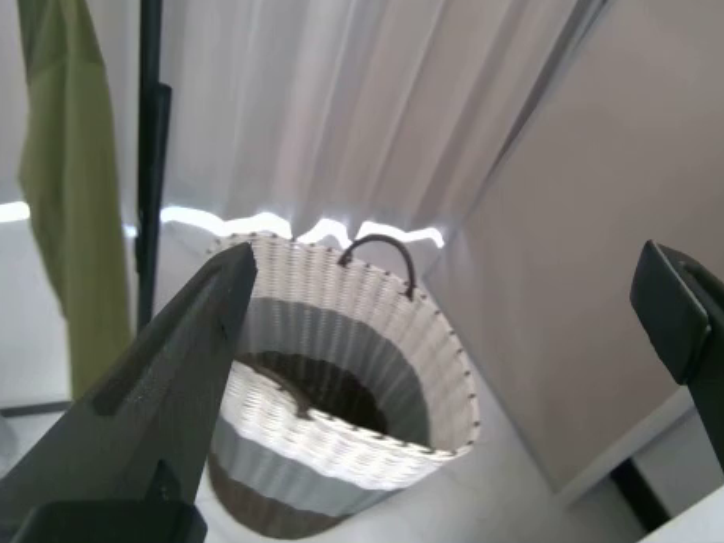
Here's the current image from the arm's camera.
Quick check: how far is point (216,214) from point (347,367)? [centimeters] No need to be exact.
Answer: 76 cm
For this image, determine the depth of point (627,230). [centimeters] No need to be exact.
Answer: 110 cm
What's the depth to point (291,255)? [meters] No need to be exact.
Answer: 0.95 m
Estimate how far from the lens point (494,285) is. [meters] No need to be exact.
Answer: 1.46 m
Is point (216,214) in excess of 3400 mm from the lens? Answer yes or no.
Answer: no
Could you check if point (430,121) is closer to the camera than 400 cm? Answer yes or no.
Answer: yes
